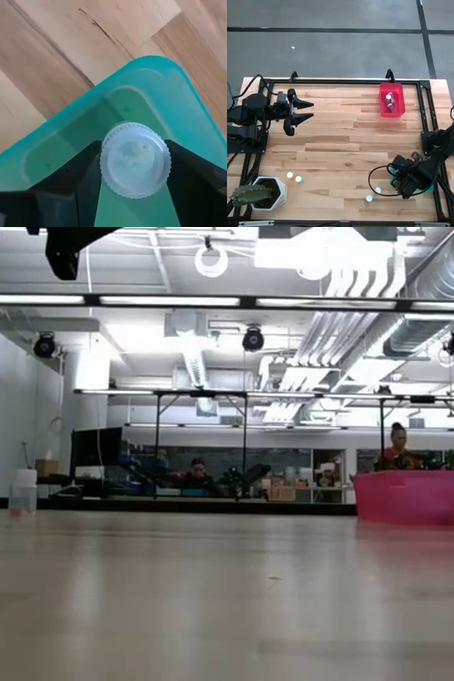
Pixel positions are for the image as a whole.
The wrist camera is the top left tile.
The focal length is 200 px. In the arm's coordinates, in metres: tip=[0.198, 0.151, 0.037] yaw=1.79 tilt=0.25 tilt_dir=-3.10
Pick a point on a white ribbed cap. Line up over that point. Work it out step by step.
White ribbed cap: pixel (135, 160)
Going straight down, the gripper lands at: (135, 147)
Gap right in the picture ≈ -0.003 m
Gap up in the picture ≈ 0.001 m
Picture right, in the arm's axes = (cos(yaw), sin(yaw)) = (cos(1.79), sin(1.79)) = (-0.217, 0.976)
Picture up, in the arm's axes = (-sin(yaw), cos(yaw)) = (-0.976, -0.217)
Move = gap right * picture right + gap up * picture up = -0.003 * (-0.217, 0.976) + 0.001 * (-0.976, -0.217) = (0.000, -0.003) m
New position = tip + move = (0.198, 0.151) + (0.000, -0.003) = (0.198, 0.148) m
Length of the move = sqrt(0.000^2 + (-0.003)^2) = 0.003 m
Lined up already (within 0.02 m)? 0.003 < 0.02, so yes
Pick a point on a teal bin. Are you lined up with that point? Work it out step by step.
Teal bin: pixel (158, 66)
Going straight down, the gripper lands at: (135, 147)
Gap right in the picture ≈ 0.025 m
Gap up in the picture ≈ 0.049 m
Picture right, in the arm's axes = (cos(yaw), sin(yaw)) = (cos(1.79), sin(1.79)) = (-0.217, 0.976)
Picture up, in the arm's axes = (-sin(yaw), cos(yaw)) = (-0.976, -0.217)
Move = gap right * picture right + gap up * picture up = 0.025 * (-0.217, 0.976) + 0.049 * (-0.976, -0.217) = (-0.053, 0.014) m
New position = tip + move = (0.198, 0.151) + (-0.053, 0.014) = (0.145, 0.165) m
Length of the move = sqrt((-0.053)^2 + 0.014^2) = 0.055 m
Lined up (within 0.02 m)? 0.055 >= 0.02, so no
